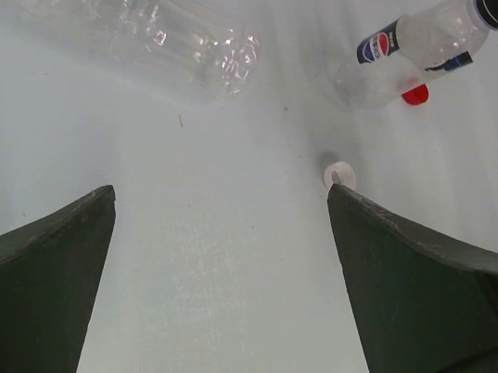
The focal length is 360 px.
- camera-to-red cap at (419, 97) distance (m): 0.412
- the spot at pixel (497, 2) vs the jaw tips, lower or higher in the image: higher
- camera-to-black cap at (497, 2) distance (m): 0.247
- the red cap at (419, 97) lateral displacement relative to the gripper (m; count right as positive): 0.225
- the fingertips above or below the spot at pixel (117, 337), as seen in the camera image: above
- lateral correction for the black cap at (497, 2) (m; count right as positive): 0.189
